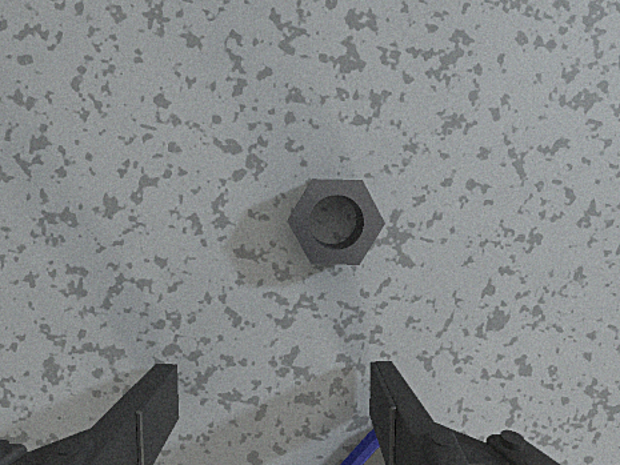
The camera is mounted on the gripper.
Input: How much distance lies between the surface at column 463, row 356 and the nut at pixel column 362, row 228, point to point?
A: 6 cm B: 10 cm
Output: A: 6 cm
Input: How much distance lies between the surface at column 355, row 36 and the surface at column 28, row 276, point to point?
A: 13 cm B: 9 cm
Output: A: 13 cm
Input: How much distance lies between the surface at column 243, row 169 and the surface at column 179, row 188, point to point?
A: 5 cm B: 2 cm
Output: B: 2 cm
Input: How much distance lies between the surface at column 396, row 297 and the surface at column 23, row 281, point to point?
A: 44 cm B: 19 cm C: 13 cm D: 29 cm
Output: C: 13 cm
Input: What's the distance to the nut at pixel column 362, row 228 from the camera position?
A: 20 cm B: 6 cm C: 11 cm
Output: C: 11 cm
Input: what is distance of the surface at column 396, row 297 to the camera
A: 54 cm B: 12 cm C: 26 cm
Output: B: 12 cm
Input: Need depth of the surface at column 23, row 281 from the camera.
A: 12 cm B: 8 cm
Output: A: 12 cm
